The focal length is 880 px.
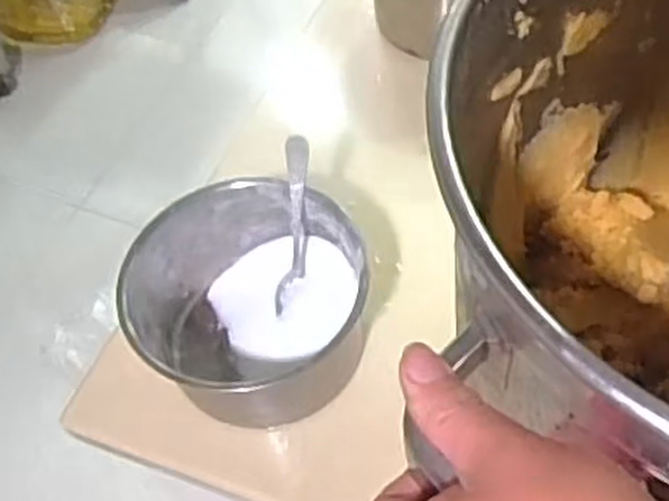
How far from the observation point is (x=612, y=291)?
0.493 meters

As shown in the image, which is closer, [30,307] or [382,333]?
[382,333]

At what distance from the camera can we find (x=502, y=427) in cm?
28.2

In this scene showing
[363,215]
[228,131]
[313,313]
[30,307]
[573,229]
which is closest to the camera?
[573,229]

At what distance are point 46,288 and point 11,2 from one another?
0.595 metres

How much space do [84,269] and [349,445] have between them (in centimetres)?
141.4

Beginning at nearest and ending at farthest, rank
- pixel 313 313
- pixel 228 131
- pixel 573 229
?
pixel 573 229 → pixel 313 313 → pixel 228 131

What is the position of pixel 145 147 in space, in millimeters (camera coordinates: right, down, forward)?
(-414, -226, 1993)

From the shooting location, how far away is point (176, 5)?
6.659 feet

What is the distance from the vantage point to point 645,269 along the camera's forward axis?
0.455 meters

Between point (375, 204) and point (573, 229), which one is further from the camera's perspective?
point (375, 204)

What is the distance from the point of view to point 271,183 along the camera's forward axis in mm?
597

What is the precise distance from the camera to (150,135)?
2001 millimetres

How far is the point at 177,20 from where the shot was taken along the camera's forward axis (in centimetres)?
199.0

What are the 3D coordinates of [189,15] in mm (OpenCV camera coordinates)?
(-318, -519, 2009)

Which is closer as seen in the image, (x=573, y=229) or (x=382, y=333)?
(x=573, y=229)

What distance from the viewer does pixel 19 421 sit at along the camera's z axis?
66.63 inches

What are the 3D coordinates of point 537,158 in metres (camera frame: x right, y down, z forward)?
(0.115, -0.052, 0.497)

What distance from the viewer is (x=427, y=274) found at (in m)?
0.646

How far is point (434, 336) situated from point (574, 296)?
0.148m

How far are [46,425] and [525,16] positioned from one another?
150.5cm

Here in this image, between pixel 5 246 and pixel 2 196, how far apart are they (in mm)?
102

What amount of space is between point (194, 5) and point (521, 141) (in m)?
1.682
